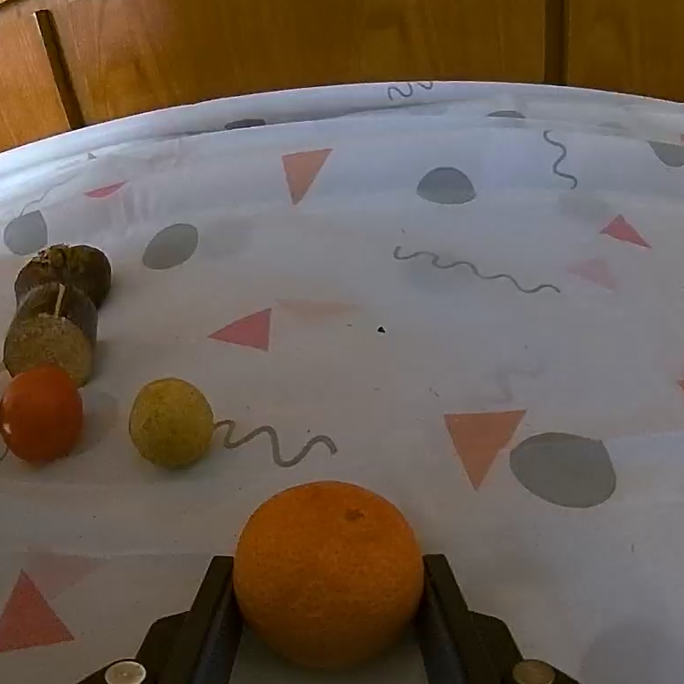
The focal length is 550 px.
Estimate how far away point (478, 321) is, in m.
0.186
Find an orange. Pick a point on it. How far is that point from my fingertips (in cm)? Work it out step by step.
Where the fingertips would meet: at (330, 575), depth ≈ 12.9 cm
Orange: at (328, 574), depth ≈ 9.6 cm
Ahead = object depth - fingertip depth = 9.6 - 12.9 = -3.3 cm
Right of the fingertips ≈ -0.1 cm
Down from the fingertips ≈ -1.0 cm
Distance = sqrt(ahead^2 + right^2 + down^2) = sqrt((-3.3)^2 + (-0.1)^2 + (-1.0)^2) = 3.4 cm
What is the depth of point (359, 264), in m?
0.217
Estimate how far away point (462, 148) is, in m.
0.247
